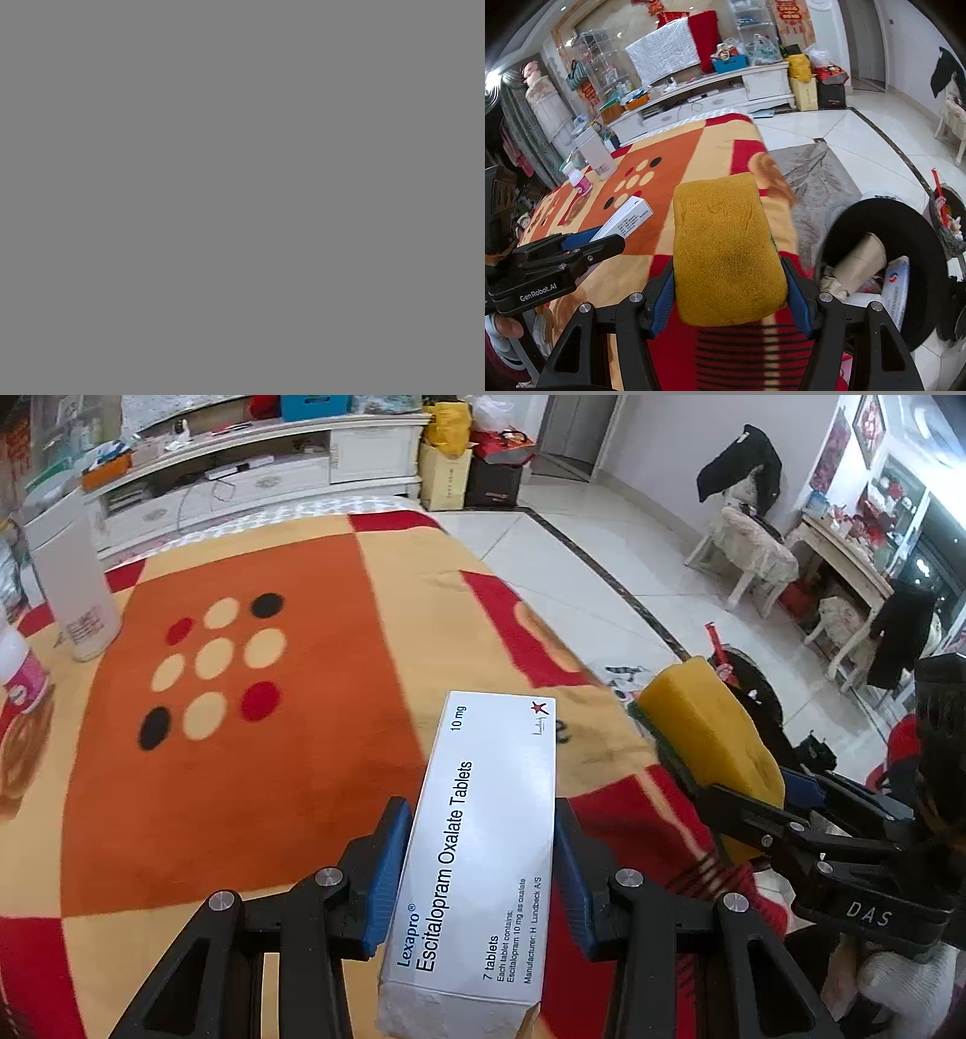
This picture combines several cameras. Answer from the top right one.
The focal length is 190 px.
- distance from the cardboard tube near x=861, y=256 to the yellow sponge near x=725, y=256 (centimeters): 23.0
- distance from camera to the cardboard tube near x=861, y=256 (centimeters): 21.3
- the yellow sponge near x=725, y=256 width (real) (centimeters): 5.8
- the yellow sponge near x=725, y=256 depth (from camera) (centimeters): 9.8
